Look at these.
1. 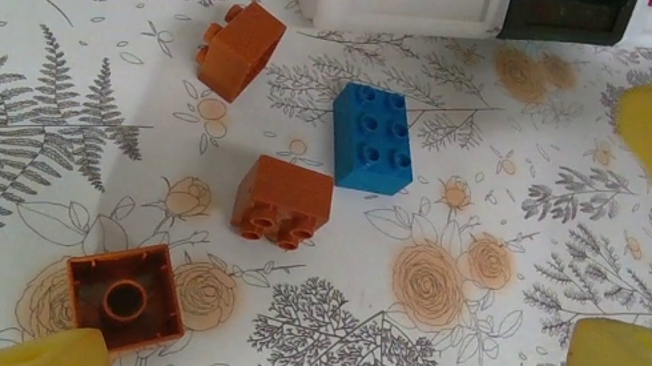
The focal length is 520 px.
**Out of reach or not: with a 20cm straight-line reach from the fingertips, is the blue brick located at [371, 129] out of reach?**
no

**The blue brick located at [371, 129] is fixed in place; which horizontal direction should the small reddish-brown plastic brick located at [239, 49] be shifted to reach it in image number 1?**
right

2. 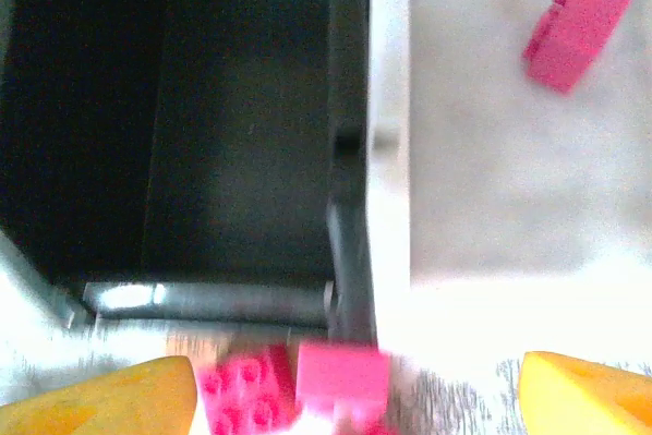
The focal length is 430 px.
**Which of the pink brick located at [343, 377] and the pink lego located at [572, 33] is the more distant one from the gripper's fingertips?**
the pink lego

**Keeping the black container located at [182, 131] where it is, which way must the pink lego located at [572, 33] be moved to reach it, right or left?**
left

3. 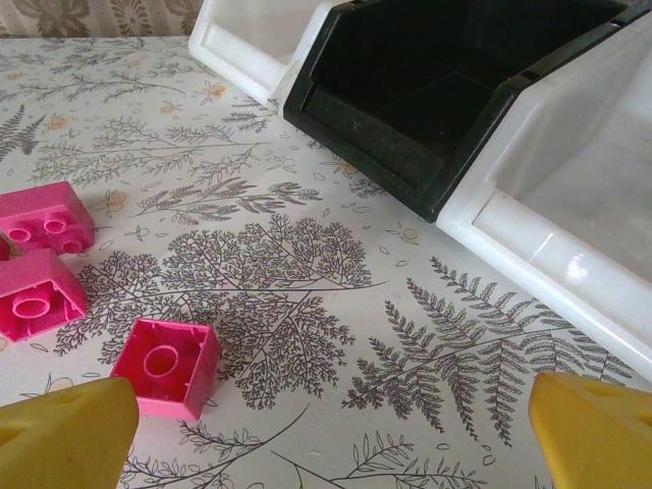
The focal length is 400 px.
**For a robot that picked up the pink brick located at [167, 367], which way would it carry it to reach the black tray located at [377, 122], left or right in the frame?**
right

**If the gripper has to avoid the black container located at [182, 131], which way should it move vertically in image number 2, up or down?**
down

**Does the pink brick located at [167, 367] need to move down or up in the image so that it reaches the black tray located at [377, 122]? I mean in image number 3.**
up

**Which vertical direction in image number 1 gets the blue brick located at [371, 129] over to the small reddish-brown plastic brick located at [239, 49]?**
up

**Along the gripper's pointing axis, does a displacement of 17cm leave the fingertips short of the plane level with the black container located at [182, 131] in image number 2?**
no

